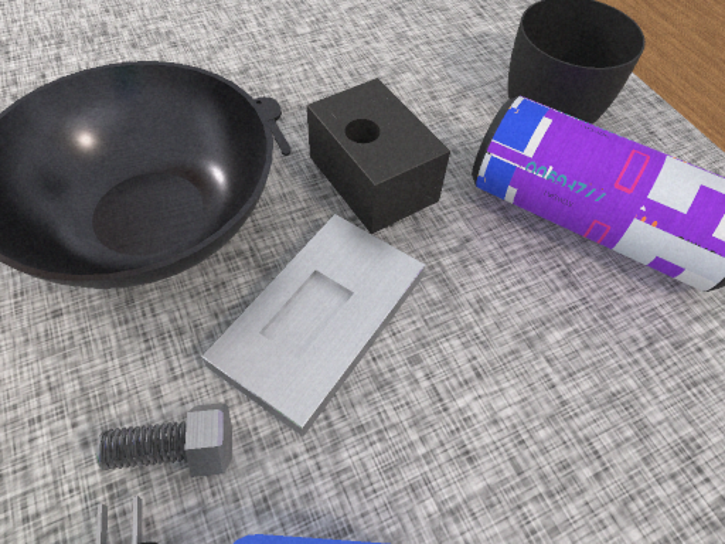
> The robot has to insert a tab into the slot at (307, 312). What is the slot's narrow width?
Around 23 mm.
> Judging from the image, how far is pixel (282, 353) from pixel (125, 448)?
Around 72 mm.
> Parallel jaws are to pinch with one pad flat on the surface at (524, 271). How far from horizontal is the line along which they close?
Around 90°.
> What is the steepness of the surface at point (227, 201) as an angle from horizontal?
Around 37°.
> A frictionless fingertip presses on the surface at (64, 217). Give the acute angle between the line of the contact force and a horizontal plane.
Around 53°.
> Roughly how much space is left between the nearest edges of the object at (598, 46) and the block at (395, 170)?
Around 86 mm.
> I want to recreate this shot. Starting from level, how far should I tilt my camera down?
Around 57°.
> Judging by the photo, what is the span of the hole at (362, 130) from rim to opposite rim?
Around 19 mm.
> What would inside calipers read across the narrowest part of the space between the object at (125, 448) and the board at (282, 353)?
Around 10 mm.
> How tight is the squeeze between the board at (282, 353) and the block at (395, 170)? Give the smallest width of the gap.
Around 7 mm.
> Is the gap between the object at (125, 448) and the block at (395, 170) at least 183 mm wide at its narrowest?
Nope.
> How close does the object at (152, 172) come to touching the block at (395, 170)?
Around 27 mm.
